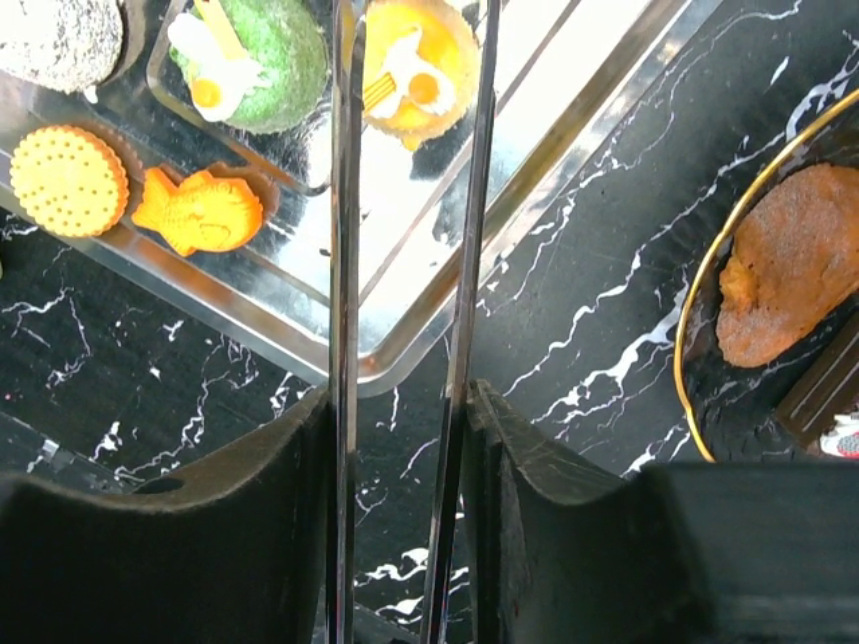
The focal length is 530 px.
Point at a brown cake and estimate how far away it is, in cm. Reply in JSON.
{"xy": [792, 269], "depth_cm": 22.3}
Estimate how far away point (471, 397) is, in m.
0.12
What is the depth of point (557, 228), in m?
0.25
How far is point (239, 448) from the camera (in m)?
0.09
